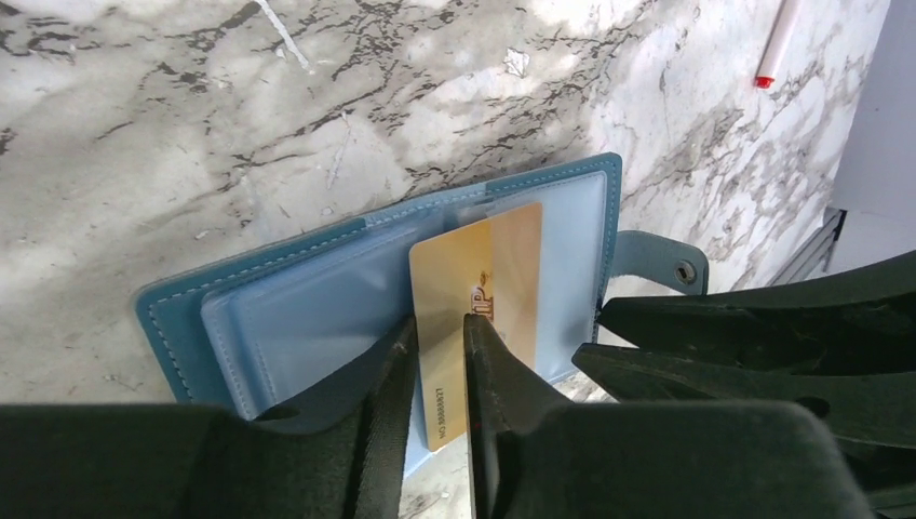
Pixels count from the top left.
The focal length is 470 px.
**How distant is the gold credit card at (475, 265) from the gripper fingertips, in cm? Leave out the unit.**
2.2

